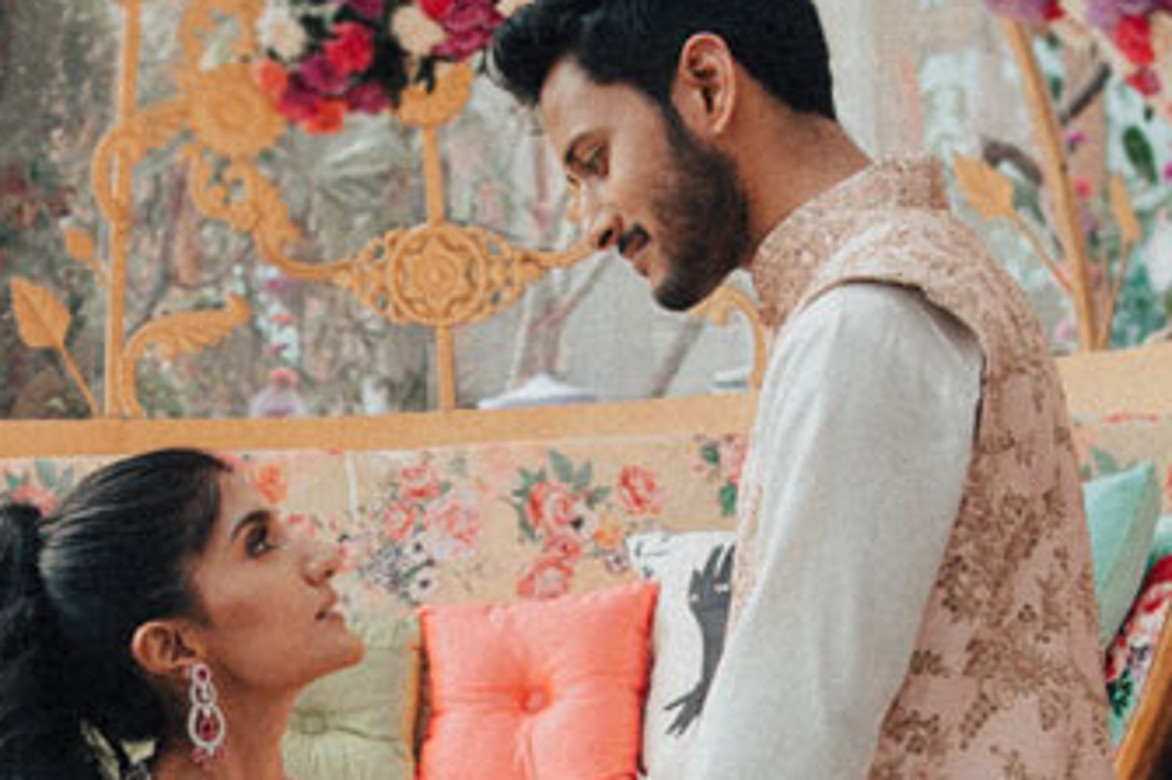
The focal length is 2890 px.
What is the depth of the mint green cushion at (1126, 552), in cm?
422.7
